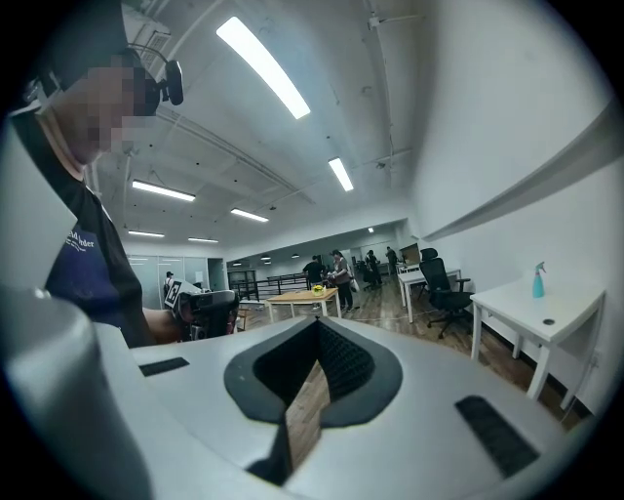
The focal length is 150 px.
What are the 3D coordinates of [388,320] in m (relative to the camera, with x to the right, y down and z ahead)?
(1.284, 1.359, 2.376)

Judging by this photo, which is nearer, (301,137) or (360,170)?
(301,137)

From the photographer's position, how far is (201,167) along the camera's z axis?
2.44 metres

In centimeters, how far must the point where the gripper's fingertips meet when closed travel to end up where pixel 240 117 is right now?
264.4

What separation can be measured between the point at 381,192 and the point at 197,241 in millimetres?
6931

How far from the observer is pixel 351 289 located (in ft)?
11.83

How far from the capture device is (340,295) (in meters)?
3.56

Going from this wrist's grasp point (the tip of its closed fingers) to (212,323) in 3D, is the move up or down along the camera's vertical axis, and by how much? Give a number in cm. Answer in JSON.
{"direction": "down", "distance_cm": 10.5}

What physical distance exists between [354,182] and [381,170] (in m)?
0.70

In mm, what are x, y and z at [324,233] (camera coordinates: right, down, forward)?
(189, -364, 4386)

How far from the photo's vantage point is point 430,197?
209.0cm

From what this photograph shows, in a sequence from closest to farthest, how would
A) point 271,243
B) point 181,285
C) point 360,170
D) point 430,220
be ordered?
1. point 181,285
2. point 430,220
3. point 360,170
4. point 271,243

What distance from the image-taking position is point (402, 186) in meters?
3.54

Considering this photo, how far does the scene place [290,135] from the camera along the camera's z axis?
6.950ft

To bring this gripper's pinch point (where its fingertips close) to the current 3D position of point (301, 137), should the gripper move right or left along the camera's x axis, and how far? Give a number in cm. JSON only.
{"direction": "left", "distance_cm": 27.0}

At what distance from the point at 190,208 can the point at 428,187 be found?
6.33 m

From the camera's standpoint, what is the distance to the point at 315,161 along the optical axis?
2.88 meters

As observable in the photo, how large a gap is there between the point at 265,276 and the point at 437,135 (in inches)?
233.38

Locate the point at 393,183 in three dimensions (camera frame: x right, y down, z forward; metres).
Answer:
(1.949, -1.626, 3.415)

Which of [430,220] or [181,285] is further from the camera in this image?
[430,220]

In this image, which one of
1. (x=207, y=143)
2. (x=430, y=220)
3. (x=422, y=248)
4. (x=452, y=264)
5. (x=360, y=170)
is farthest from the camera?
(x=422, y=248)

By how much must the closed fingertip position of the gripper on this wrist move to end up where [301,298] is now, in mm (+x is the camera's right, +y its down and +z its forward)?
(-251, 783, 2175)

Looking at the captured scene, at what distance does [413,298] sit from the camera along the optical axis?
3.12m

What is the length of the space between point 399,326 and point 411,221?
259.7 centimetres

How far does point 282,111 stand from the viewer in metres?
1.65

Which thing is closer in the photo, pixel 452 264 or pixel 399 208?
pixel 452 264

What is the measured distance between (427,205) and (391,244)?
3.07 meters
